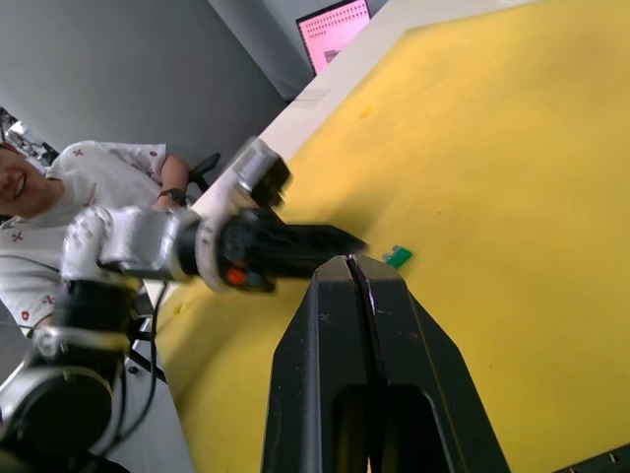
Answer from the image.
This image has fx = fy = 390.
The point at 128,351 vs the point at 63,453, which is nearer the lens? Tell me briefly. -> That would be the point at 63,453.
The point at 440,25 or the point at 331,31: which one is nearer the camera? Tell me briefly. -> It looks like the point at 440,25 is nearer.
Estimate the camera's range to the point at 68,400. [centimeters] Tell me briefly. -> The point at 68,400 sits about 26.9 centimetres away.
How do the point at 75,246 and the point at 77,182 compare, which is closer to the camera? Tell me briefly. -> The point at 75,246 is closer.
